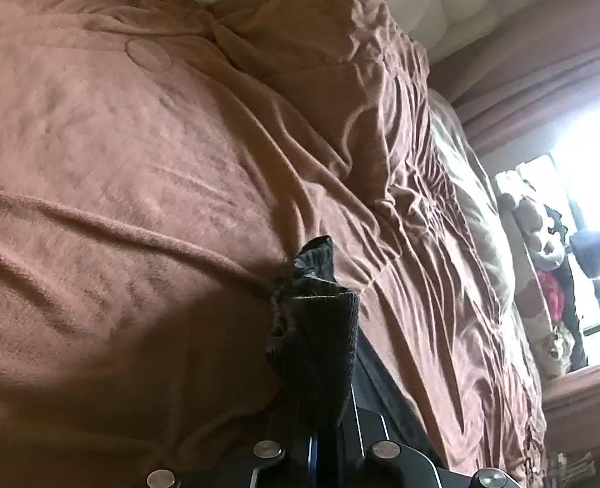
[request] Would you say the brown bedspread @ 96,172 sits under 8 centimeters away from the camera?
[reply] No.
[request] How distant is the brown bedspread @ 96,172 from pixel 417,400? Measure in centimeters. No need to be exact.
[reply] Straight line: 39 centimeters.
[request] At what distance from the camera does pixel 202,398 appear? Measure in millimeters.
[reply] It's about 173 millimeters away.
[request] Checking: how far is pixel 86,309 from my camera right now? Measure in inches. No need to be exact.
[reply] Estimated at 6 inches.
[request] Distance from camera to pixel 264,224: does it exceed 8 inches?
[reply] Yes.
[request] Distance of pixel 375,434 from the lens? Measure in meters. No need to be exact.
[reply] Roughly 0.08 meters.
